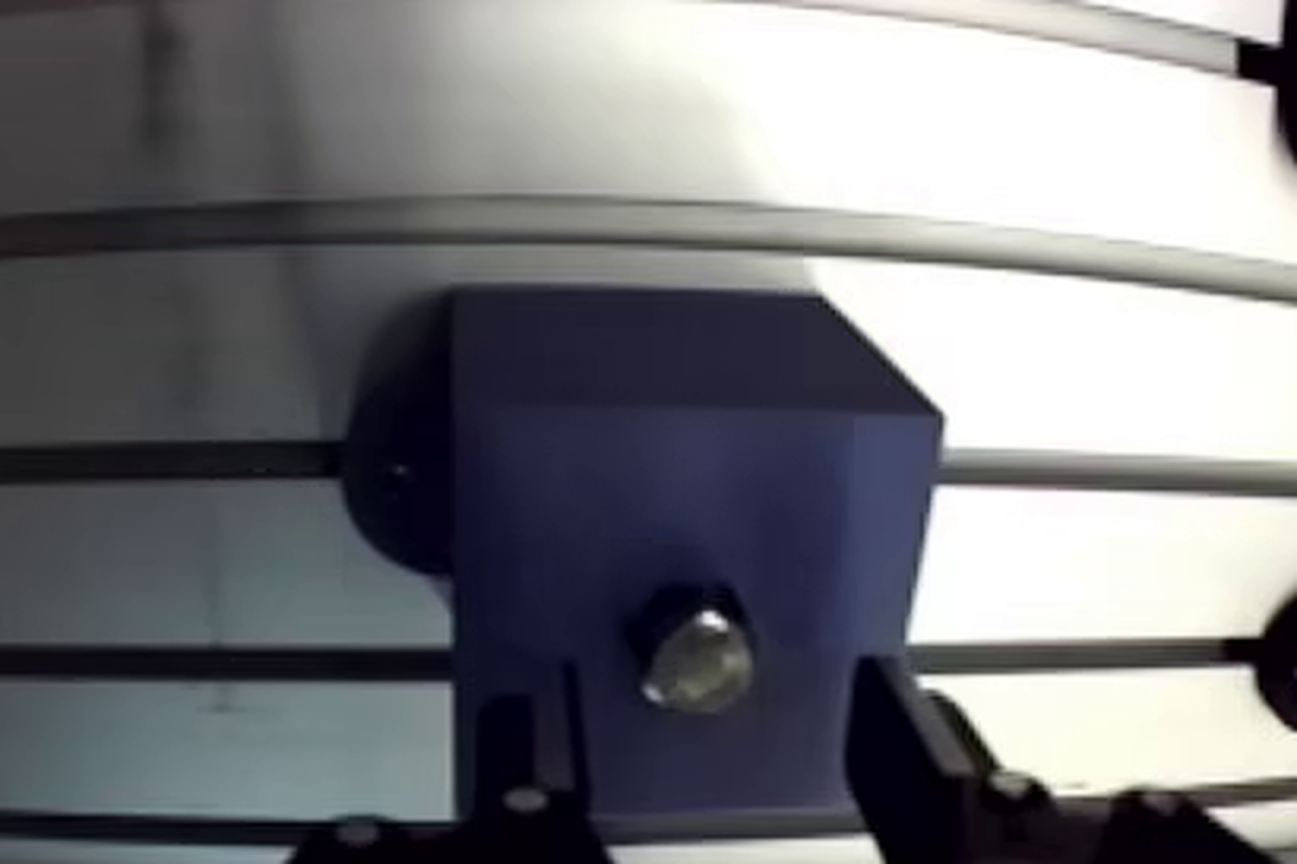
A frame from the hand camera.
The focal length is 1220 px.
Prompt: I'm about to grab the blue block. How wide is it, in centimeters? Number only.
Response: 7.1

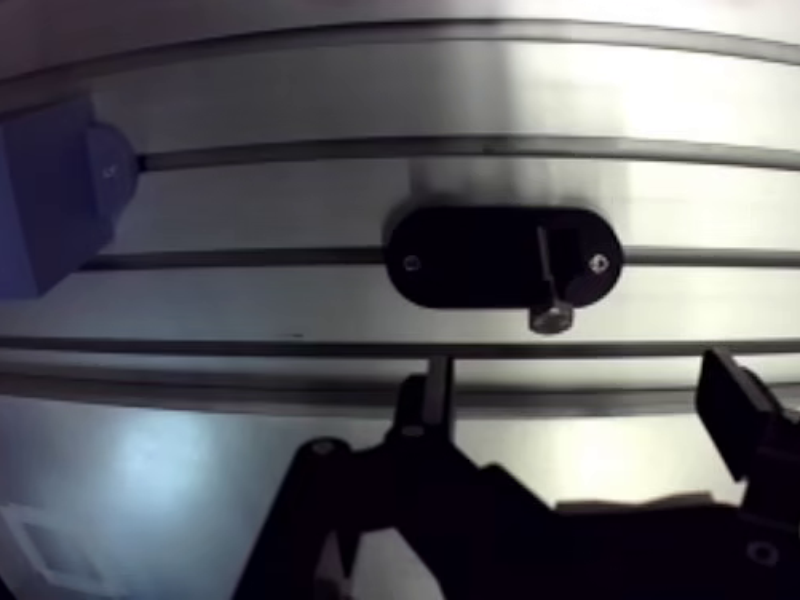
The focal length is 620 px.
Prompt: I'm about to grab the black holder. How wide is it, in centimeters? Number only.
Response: 4.5

